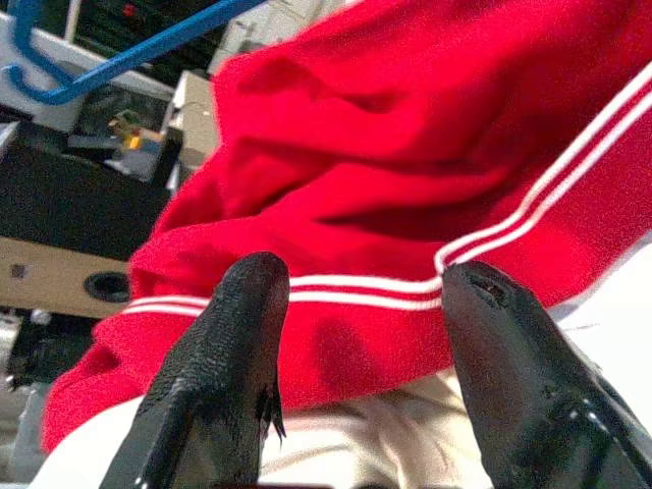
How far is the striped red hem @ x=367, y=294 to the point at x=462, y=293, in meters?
0.060
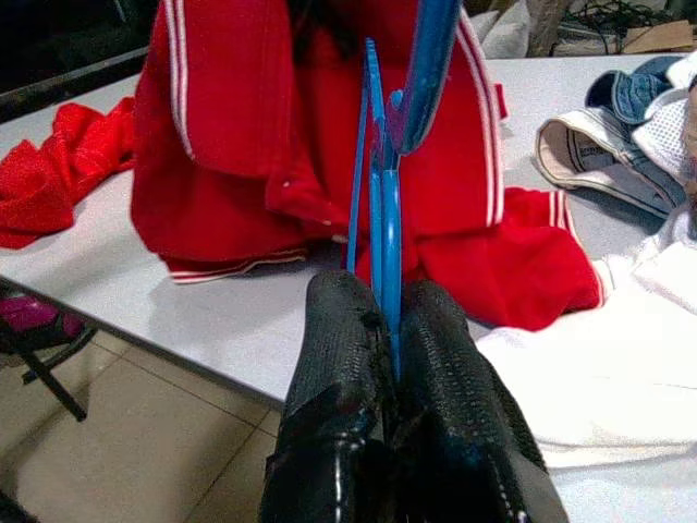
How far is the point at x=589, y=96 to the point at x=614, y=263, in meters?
0.201
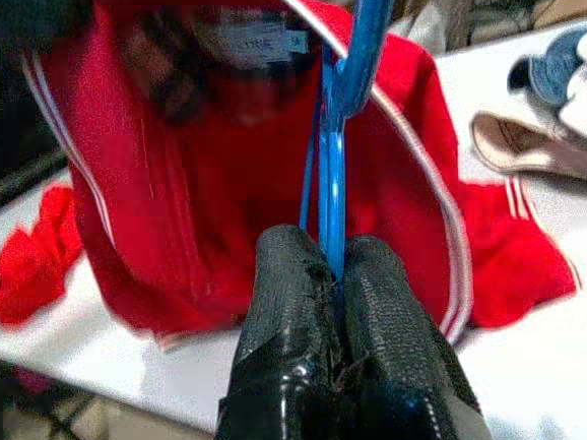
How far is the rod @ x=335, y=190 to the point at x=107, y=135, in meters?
0.140
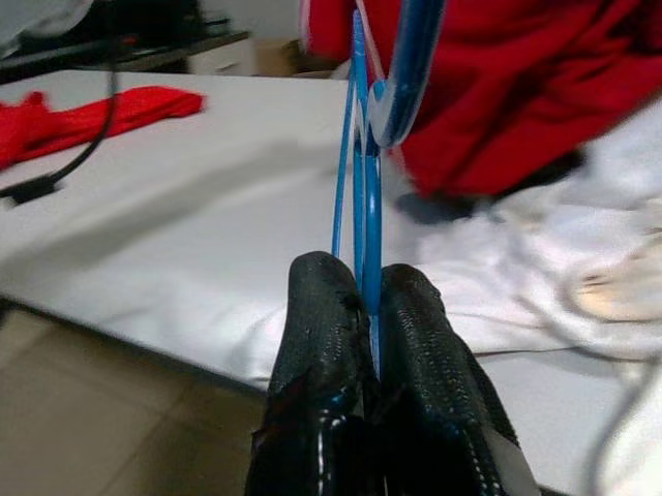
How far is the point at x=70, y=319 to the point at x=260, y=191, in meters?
0.202
